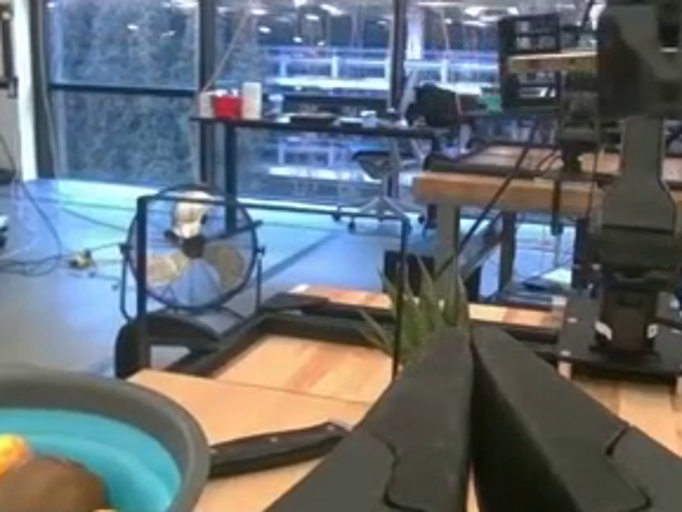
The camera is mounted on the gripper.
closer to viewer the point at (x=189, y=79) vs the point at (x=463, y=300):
the point at (x=463, y=300)
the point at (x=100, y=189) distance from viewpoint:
515 cm
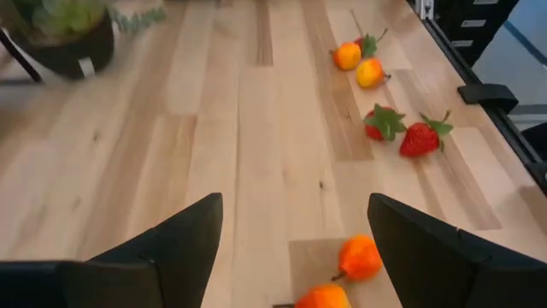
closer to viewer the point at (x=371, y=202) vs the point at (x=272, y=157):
the point at (x=371, y=202)
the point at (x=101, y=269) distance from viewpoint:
4 cm
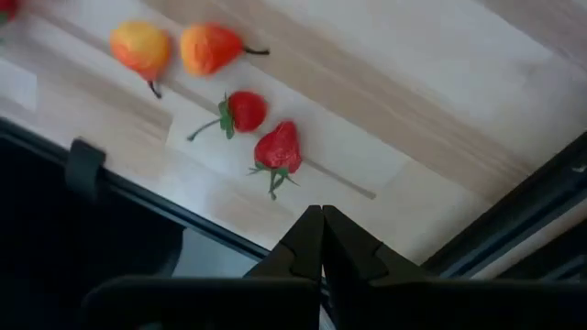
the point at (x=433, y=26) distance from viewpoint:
16 cm
